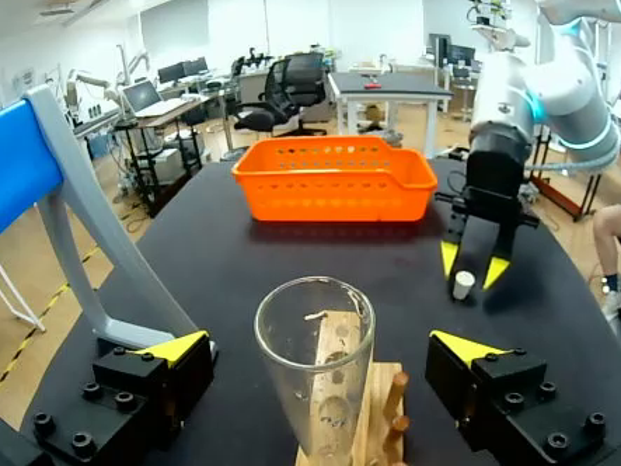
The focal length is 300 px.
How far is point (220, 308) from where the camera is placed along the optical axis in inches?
12.62

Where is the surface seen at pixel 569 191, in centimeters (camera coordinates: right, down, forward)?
(239.7, -37.0, 195.5)

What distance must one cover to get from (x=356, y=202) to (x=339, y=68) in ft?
16.019

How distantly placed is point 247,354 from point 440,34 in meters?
5.522

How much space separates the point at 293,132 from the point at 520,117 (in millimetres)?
2901

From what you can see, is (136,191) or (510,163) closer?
(510,163)

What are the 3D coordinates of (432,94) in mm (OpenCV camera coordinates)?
(706, -801, 1492)

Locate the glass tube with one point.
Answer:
(316, 389)

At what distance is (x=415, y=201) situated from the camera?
40.2 cm

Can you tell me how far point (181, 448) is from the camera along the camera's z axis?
0.185 meters

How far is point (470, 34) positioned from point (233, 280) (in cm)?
568.1

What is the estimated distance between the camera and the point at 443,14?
3.666m

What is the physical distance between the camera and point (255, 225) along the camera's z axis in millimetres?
452

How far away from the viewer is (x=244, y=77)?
10.827ft

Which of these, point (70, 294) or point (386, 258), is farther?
point (70, 294)

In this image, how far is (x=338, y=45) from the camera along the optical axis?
421.8cm

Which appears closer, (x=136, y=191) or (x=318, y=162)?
(x=318, y=162)

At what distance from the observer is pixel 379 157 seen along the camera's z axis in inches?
19.90
